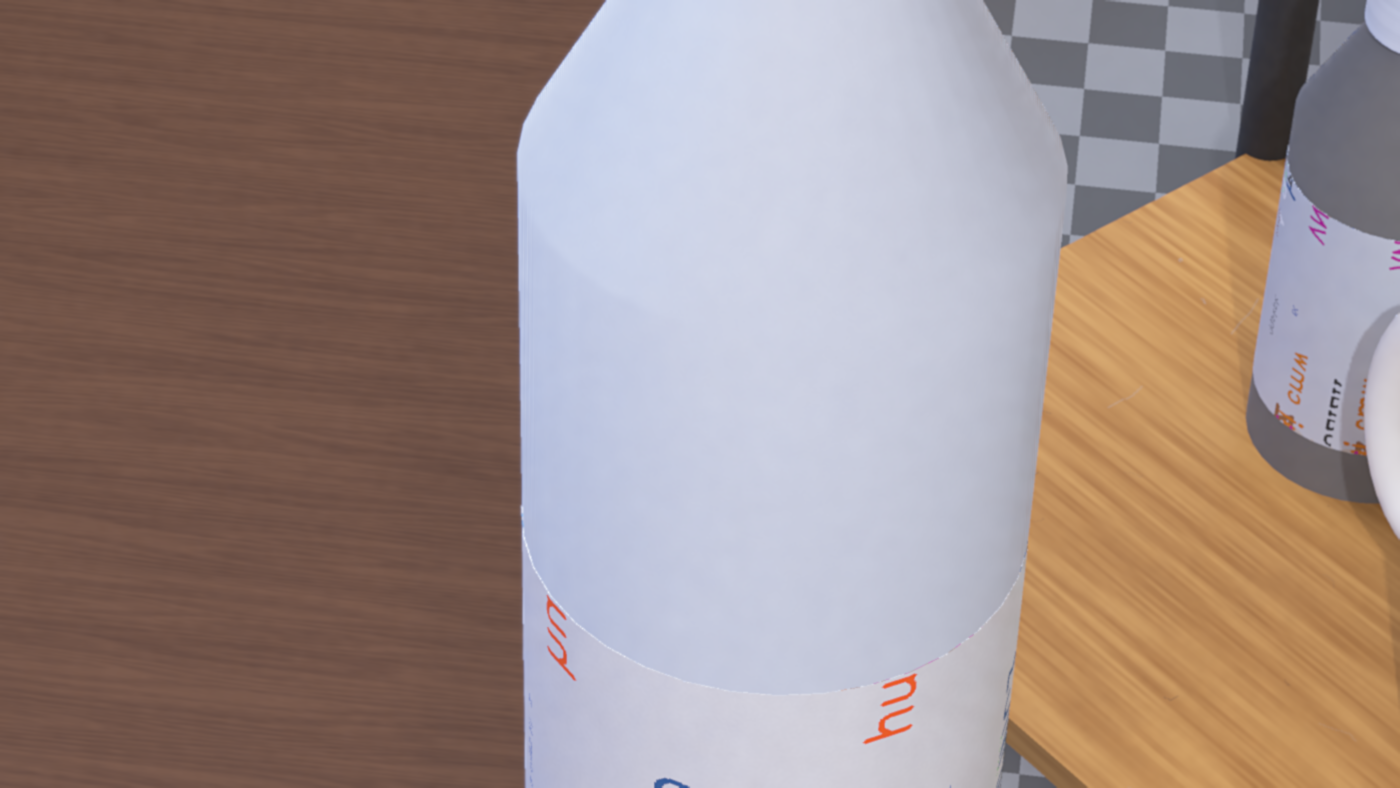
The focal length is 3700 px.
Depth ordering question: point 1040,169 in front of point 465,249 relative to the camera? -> yes
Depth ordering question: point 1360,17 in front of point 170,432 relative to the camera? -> yes
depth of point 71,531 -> 2.10 meters
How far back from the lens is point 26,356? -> 2.21 meters
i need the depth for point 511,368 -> 2.21 meters
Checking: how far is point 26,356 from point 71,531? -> 0.16 meters
